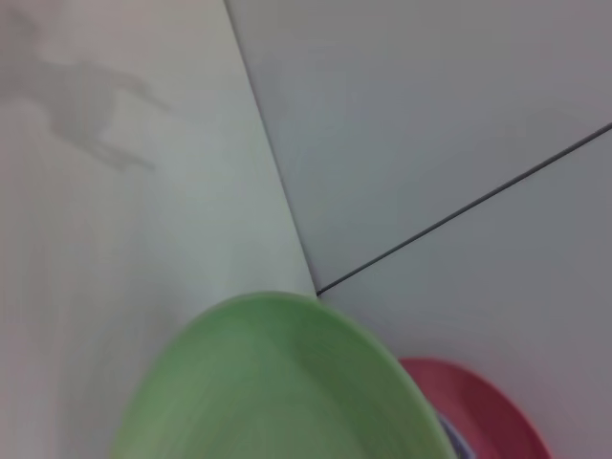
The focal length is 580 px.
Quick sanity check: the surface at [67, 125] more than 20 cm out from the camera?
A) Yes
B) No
A) Yes

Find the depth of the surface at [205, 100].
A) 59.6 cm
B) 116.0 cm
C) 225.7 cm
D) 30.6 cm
A) 59.6 cm

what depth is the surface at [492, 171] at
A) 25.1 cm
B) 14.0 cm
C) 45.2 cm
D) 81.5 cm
C) 45.2 cm

